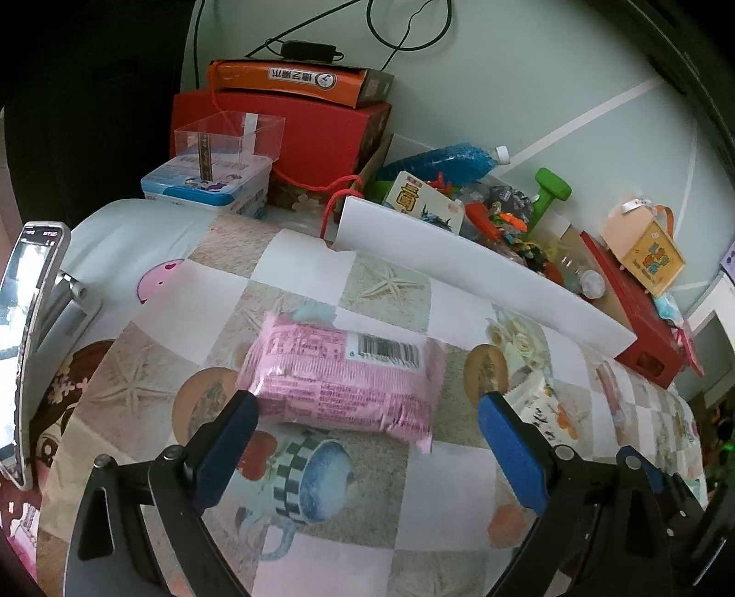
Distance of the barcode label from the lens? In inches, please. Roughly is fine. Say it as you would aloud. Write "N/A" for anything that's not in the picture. Five inches.
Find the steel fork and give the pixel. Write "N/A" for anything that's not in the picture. N/A
